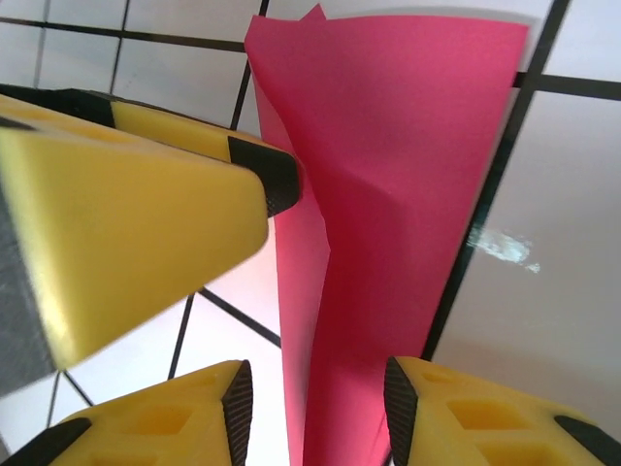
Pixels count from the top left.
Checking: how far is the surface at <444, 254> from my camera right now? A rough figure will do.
11cm
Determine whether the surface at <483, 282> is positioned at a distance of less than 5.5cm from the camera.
nope
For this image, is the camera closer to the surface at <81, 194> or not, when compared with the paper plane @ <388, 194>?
yep
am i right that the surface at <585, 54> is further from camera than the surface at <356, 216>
nope
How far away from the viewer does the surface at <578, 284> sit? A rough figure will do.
9cm
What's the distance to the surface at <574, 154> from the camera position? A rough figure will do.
9cm
